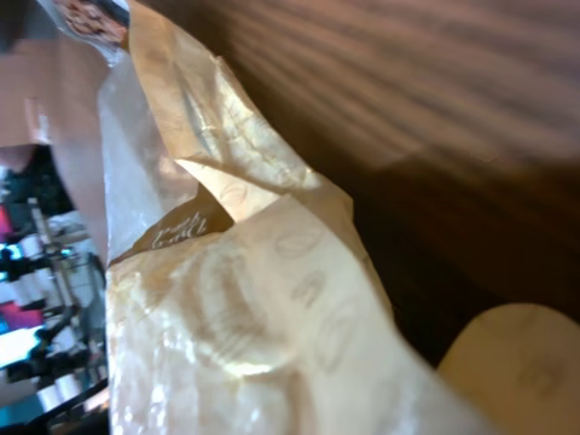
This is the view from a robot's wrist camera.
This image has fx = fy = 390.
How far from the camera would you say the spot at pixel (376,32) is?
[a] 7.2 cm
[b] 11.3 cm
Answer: a
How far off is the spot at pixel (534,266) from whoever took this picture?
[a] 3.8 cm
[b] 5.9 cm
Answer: b
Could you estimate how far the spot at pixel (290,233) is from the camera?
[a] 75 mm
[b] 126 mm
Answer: a
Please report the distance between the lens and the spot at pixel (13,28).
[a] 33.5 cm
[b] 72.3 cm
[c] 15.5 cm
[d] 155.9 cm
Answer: a
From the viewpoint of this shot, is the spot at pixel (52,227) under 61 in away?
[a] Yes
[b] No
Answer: b
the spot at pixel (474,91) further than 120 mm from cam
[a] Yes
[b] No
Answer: b
